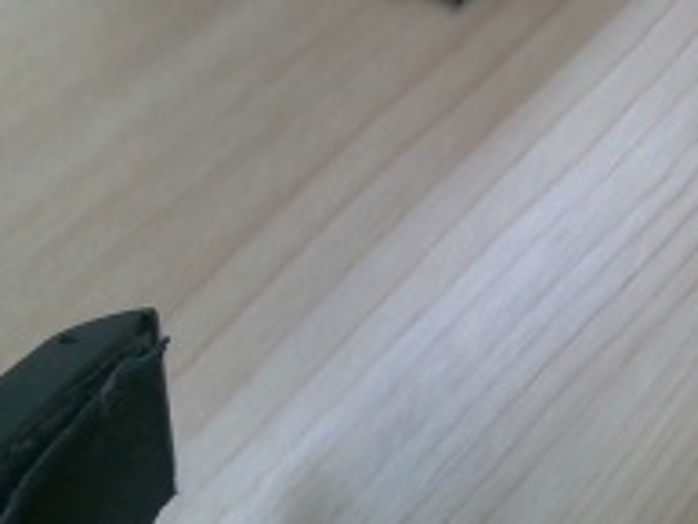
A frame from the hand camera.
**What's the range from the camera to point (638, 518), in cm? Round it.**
Point (638, 518) sits about 14 cm away.

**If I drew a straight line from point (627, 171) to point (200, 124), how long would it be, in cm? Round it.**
They're about 9 cm apart.

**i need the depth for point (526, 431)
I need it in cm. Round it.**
About 15 cm from the camera.

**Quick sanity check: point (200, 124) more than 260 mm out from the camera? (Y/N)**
N

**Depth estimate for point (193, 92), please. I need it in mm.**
It's 184 mm away.

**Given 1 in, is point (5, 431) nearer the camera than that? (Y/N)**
N

